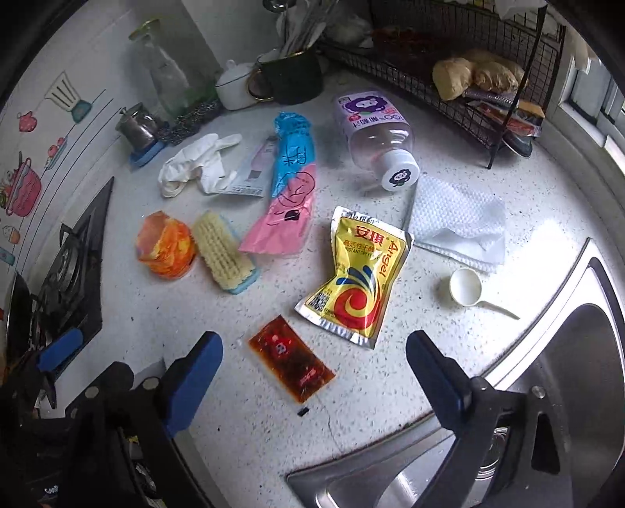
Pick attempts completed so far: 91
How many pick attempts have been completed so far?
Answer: 91 pick attempts have been completed so far.
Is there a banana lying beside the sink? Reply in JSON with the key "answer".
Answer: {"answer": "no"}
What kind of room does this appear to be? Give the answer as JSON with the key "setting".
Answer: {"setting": "kitchen"}
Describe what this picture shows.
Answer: A wide-angle view from above shows gripper jaws over a speckled counter holding packets, a brush, a bottle, a cloth and a white spoon, with a stove on the left and a metal sink on the right.
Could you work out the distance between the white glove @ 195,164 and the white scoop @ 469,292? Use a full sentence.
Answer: The vector from the white glove @ 195,164 to the white scoop @ 469,292 has a length of 0.318 meters.
